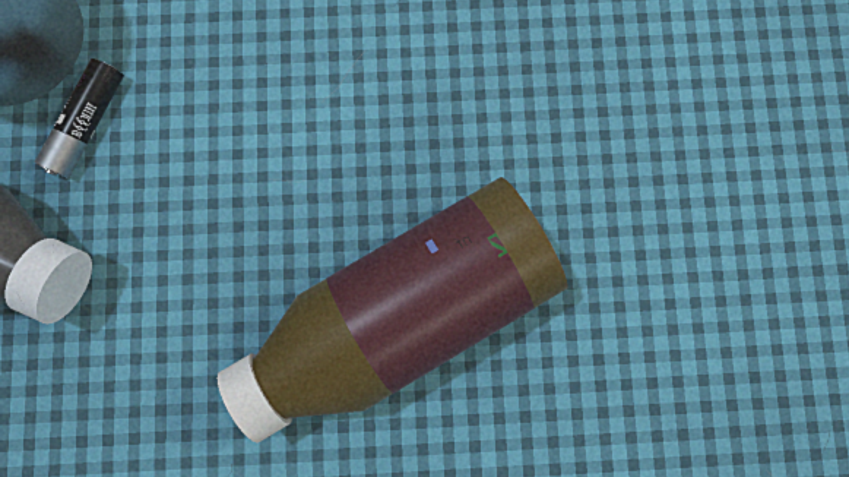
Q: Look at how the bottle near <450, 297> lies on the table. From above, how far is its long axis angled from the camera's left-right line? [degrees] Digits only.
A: 30
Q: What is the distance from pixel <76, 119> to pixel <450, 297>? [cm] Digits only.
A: 17.7
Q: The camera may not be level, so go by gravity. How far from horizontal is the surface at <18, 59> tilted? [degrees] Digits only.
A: 87
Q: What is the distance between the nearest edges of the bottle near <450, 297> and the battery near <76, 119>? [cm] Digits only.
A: 11.0
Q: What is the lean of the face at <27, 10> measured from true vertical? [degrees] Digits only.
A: 2
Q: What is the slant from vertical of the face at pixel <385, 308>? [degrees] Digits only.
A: 86
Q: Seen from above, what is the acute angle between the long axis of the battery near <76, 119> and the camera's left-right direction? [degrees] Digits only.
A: 66
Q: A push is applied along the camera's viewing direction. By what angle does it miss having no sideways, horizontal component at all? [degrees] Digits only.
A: 9
